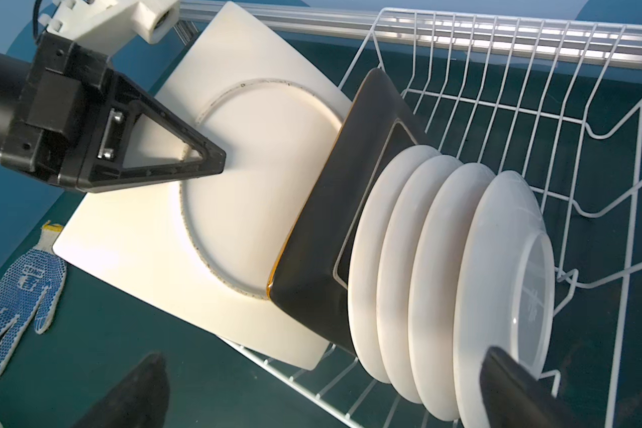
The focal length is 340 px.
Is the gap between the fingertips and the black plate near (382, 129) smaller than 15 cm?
no
